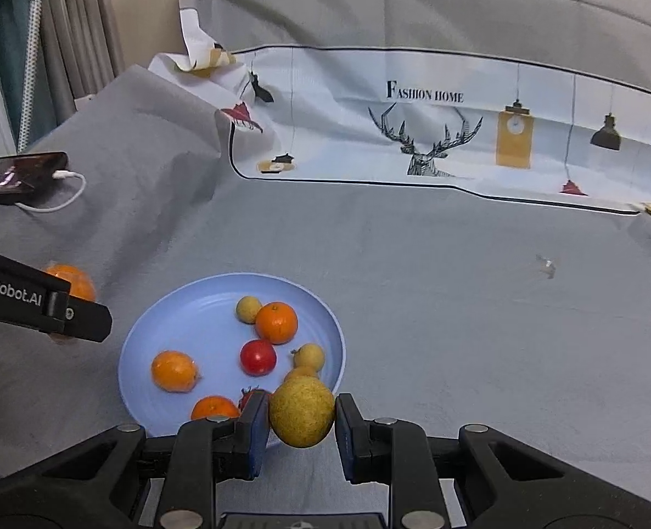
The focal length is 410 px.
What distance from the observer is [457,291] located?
42.9 centimetres

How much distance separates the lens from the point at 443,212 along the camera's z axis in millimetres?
541

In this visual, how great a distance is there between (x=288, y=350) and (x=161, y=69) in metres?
0.450

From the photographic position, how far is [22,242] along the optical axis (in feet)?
0.963

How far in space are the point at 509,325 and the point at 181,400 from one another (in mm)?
323

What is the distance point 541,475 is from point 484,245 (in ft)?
1.483

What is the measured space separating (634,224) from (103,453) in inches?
26.54

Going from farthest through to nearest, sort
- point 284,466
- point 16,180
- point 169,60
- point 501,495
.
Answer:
point 169,60 → point 16,180 → point 284,466 → point 501,495

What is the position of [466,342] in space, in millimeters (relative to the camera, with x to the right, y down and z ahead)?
(136, 73, 374)

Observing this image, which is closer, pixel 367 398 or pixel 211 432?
pixel 211 432

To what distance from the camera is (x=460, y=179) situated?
59.8cm

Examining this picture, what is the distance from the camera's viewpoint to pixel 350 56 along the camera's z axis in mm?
614

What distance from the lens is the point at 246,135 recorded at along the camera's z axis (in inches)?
23.73

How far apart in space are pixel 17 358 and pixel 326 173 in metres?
0.501

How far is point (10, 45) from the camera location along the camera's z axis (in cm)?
65.1

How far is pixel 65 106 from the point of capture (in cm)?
77.5

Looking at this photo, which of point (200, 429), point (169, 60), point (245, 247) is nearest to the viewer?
point (200, 429)

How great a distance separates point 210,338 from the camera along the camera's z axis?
370 mm

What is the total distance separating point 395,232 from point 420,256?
5.3 cm

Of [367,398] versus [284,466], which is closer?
[284,466]

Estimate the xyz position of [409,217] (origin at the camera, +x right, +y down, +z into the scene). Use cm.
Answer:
(11.1, -6.3, 53.5)

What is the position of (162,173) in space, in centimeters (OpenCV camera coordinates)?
(-19.0, -11.0, 45.0)

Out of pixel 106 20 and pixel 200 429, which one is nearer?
pixel 200 429
